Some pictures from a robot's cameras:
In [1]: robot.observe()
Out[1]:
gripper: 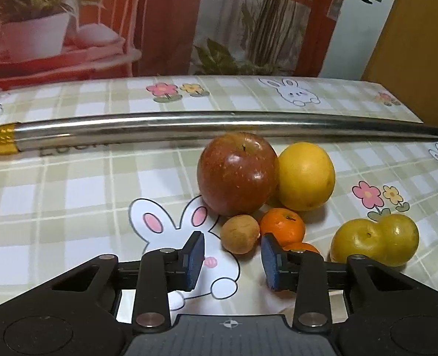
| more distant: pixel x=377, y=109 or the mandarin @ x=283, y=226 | pixel x=377, y=109 |
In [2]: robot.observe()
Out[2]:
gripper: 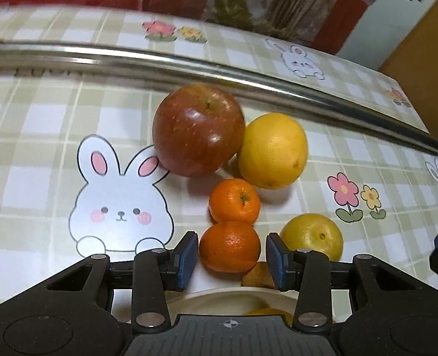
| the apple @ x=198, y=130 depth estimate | 15.9 cm |
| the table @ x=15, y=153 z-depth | 15.7 cm |
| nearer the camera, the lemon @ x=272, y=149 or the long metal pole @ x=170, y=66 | the lemon |
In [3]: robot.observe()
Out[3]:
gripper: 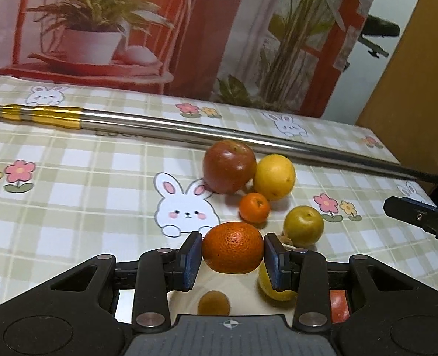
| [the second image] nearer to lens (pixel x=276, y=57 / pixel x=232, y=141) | pixel x=232, y=141 |
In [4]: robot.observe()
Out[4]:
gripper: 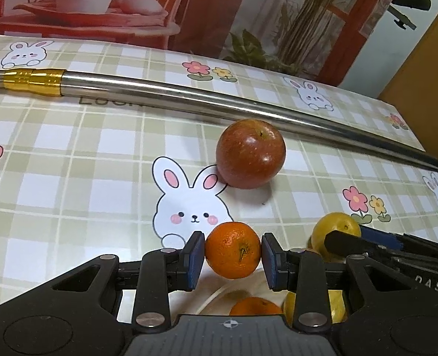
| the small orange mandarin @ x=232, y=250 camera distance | 13.2 cm |
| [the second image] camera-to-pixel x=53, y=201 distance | 15.3 cm |
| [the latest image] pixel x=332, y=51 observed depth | 61.4 cm |
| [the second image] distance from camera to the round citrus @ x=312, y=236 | 15.7 cm |
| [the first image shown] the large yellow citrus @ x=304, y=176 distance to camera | 19.6 cm |
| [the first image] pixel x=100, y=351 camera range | 4.8 cm |
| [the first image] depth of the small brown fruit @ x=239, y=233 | 17.8 cm |
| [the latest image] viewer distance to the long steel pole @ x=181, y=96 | 27.5 cm |
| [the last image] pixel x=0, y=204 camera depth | 16.5 cm |
